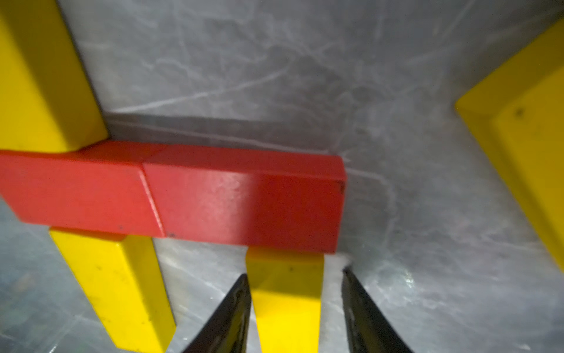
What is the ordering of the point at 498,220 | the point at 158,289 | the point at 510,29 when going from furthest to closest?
1. the point at 158,289
2. the point at 498,220
3. the point at 510,29

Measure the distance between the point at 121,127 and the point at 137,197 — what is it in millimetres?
25

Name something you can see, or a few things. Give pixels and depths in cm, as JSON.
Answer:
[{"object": "short yellow leg", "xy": [286, 293], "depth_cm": 8.1}]

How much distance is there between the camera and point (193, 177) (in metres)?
0.060

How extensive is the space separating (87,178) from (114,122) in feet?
0.064

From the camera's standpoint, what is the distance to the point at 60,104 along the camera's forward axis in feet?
0.182

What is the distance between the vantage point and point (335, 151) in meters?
0.067

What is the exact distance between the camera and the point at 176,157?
64mm

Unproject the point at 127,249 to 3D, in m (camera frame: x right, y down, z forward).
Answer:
(-0.066, 0.029, 0.081)

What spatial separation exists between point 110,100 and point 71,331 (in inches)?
7.26

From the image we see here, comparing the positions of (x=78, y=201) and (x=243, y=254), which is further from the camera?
(x=243, y=254)

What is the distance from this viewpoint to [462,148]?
0.063 metres

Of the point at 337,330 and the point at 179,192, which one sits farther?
the point at 337,330

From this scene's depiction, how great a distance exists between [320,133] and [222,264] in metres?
0.077

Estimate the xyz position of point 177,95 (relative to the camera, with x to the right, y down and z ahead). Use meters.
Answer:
(-0.035, -0.023, 0.064)

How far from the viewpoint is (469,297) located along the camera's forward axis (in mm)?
92

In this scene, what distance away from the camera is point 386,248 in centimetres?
8.4

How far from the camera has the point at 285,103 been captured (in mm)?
62
